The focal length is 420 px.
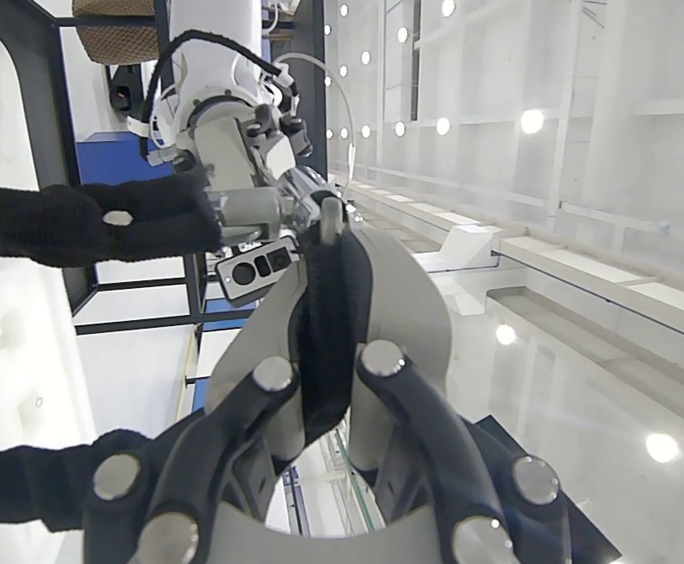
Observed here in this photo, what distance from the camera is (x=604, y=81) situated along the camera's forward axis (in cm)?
392.8

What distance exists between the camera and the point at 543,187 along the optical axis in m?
4.714

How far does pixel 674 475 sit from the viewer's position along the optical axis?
10.412 feet

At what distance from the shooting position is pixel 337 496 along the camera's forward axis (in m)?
4.144

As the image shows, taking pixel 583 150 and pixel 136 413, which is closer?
pixel 136 413

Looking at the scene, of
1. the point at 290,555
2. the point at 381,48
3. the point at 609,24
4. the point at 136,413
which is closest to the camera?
the point at 290,555

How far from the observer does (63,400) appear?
0.495 meters

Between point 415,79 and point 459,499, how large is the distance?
6.630 metres

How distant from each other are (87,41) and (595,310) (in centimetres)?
456.9

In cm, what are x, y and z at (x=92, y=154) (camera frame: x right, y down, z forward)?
(-95.5, -48.2, 156.5)

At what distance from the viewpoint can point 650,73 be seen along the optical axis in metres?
3.623

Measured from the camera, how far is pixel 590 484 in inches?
145.72

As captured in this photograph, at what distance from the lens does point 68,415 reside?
0.504 metres

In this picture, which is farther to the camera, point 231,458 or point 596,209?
point 596,209

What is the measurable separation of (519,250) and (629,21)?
2469 millimetres

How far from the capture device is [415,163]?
622.8 cm

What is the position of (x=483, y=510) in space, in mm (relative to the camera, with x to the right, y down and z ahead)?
(21, 35, 63)

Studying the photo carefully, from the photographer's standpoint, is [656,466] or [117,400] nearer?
[117,400]

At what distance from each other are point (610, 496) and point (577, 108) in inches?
148.73

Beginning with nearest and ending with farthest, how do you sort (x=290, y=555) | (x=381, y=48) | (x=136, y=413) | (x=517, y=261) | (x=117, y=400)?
(x=290, y=555)
(x=117, y=400)
(x=136, y=413)
(x=517, y=261)
(x=381, y=48)

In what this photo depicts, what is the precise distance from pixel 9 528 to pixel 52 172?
81.4cm

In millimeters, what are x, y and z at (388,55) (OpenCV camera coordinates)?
(687, -3344, 6005)

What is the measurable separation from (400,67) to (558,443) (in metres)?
5.329
